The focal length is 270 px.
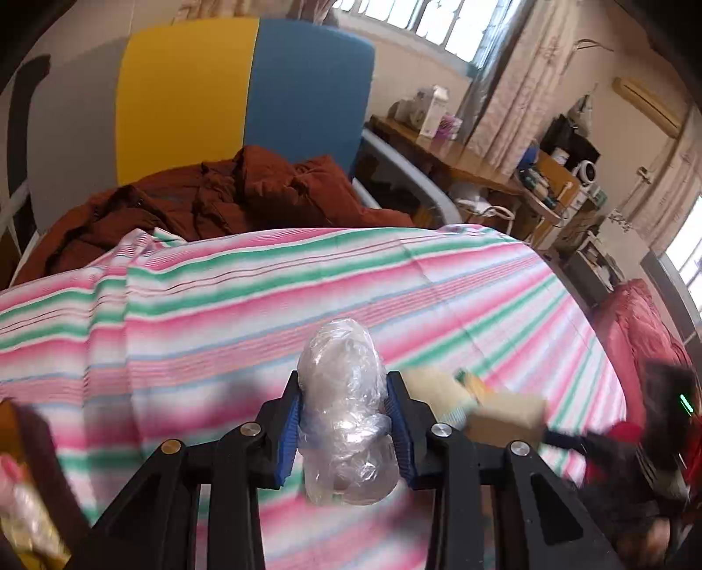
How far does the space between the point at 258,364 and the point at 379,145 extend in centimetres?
76.1

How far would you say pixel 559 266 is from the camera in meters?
1.995

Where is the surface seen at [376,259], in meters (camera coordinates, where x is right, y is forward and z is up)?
(0.040, 0.339, 0.061)

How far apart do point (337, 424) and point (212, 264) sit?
239mm

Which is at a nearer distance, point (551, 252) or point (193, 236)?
point (193, 236)

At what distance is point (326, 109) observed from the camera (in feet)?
2.085

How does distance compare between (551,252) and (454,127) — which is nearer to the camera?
(454,127)

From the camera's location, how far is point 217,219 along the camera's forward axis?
18.57 inches

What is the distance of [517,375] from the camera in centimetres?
29.2

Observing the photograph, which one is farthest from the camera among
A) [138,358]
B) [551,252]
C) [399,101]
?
[551,252]

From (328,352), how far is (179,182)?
2.128 feet

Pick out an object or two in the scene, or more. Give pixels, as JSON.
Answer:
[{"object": "clear plastic wad", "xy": [345, 408]}]

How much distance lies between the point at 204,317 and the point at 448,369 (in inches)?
9.98

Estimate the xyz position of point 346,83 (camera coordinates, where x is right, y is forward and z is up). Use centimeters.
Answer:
(0.5, 60.0, 66.5)

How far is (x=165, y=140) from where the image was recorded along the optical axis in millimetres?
490

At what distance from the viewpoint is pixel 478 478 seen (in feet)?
0.172

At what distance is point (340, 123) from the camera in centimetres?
68.3

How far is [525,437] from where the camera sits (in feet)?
0.463
